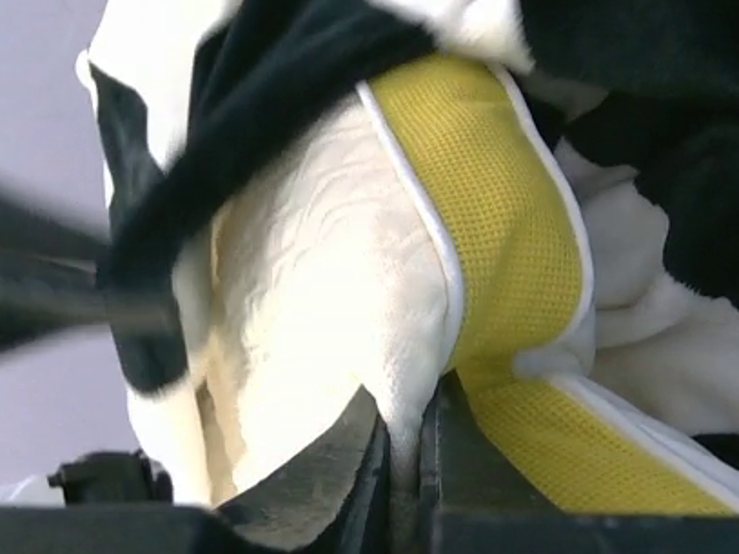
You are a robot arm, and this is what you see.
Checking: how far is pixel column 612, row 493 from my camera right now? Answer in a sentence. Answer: Pixel column 612, row 493 lies at roughly 12.1 centimetres from the camera.
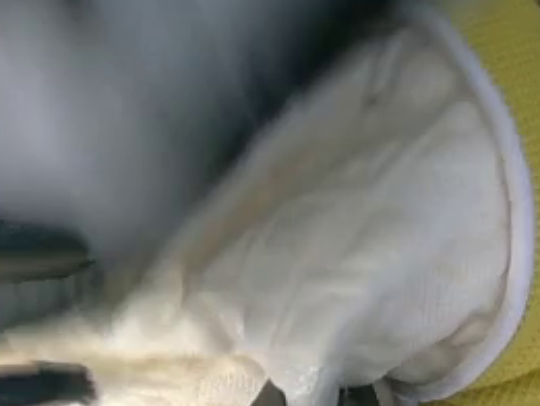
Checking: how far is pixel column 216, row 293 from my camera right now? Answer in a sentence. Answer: Pixel column 216, row 293 lies at roughly 12.9 centimetres from the camera.
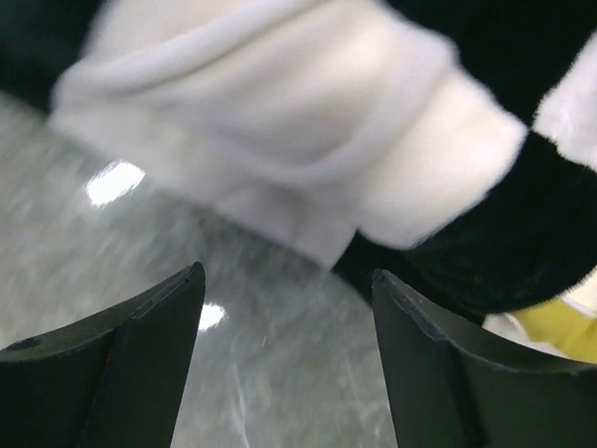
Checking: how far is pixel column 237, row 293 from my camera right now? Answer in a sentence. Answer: Pixel column 237, row 293 lies at roughly 21.1 centimetres from the camera.
